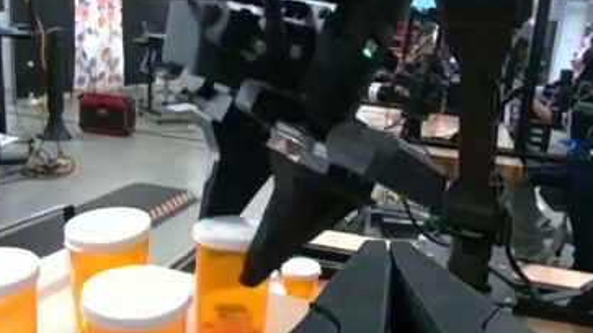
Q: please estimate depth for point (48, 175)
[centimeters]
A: approx. 378.2 centimeters
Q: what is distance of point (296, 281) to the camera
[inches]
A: approx. 23.7 inches
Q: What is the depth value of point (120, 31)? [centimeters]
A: approx. 515.0 centimeters
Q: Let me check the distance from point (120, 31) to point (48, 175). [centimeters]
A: approx. 190.5 centimeters
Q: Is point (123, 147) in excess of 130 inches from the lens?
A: yes
